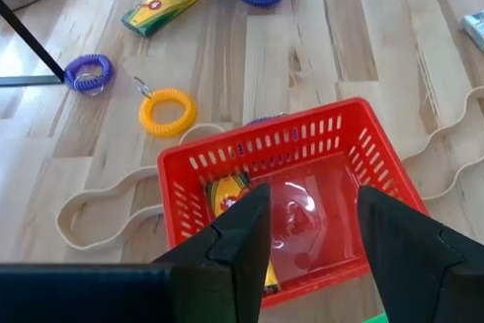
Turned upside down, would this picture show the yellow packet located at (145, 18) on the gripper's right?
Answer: yes
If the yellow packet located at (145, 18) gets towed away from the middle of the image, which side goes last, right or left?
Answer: right
